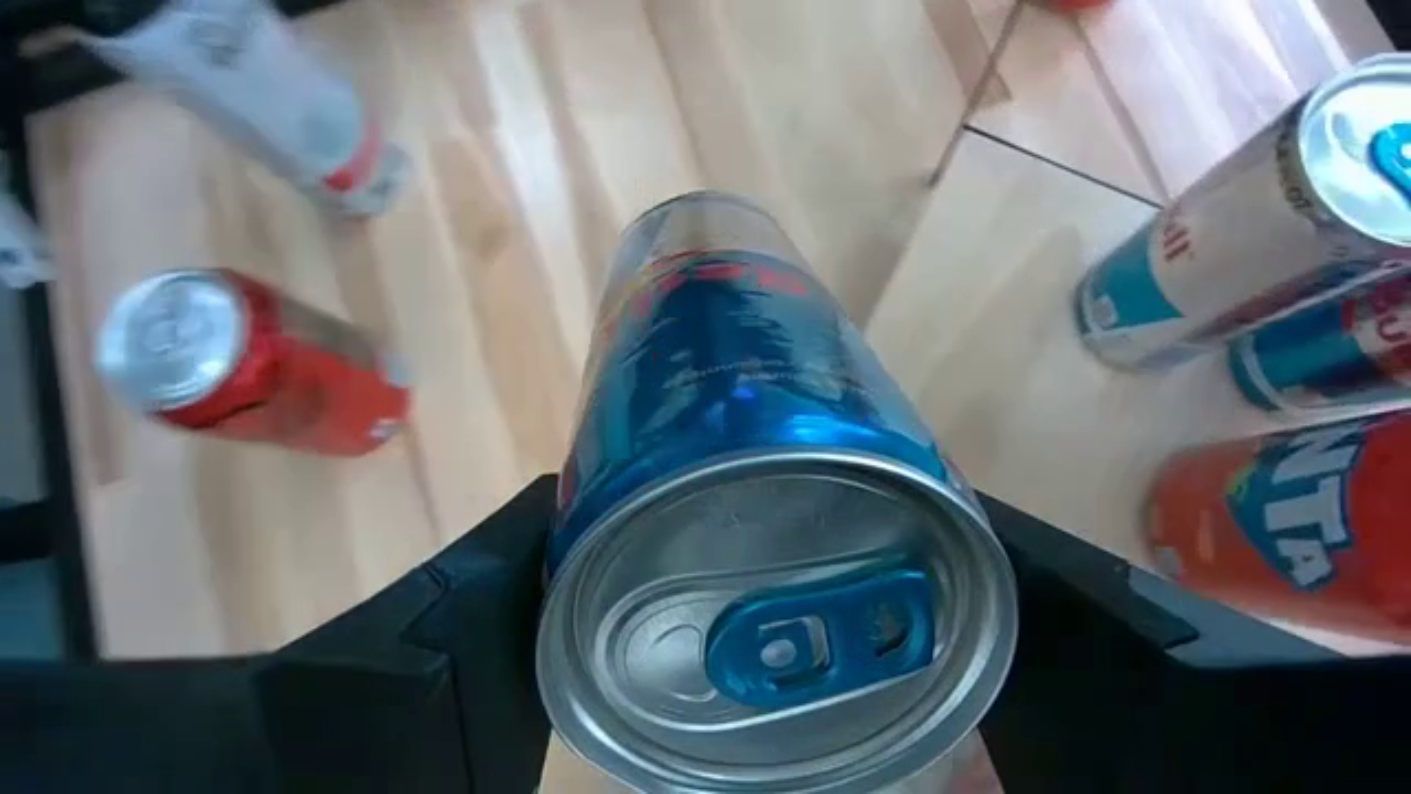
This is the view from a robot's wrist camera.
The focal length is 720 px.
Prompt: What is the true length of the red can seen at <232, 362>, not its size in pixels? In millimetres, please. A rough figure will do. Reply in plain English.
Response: About 127 millimeters.

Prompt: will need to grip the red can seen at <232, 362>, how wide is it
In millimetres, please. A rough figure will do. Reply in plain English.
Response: Looks like 59 millimeters.

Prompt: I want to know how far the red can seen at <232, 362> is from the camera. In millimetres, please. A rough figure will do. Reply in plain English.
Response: Roughly 256 millimeters from the viewpoint.

